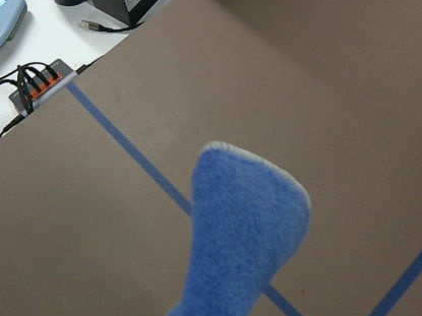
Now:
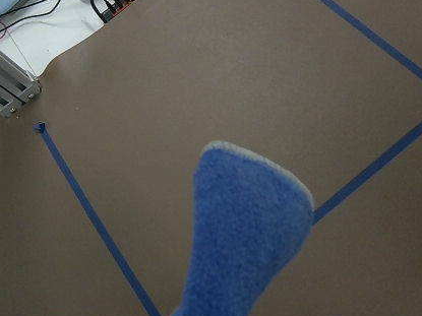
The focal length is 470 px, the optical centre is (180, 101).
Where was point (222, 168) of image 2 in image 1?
moved
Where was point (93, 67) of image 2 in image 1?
out of view
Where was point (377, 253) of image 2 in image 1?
out of view
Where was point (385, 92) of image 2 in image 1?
out of view
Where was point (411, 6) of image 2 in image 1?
hidden
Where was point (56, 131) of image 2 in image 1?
out of view
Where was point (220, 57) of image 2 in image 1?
[48, 288]
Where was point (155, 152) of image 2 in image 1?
out of view
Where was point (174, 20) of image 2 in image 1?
out of view
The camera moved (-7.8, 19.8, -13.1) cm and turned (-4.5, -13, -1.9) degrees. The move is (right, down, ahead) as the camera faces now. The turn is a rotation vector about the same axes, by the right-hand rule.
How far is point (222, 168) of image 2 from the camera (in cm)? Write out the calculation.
In image 1: it moved, so can't triangulate
Estimated depth ≈ 18.6 cm
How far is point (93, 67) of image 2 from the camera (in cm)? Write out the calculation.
In image 1: out of view, so can't triangulate
Estimated depth ≈ 67.0 cm
